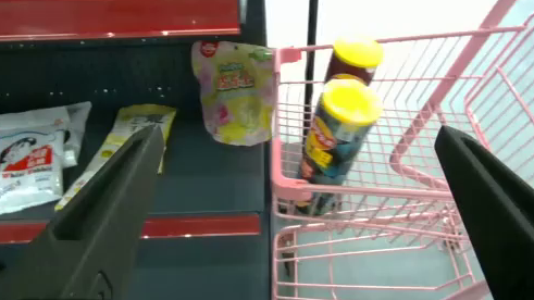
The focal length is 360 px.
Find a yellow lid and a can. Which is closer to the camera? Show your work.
Yellow lid: pixel (350, 100), depth ≈ 37.9 cm
Can: pixel (357, 52), depth ≈ 45.8 cm
Compare the depths: 37.9 < 45.8
Answer: yellow lid
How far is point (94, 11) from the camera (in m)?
0.330
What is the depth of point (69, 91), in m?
0.788
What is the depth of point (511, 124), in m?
1.477
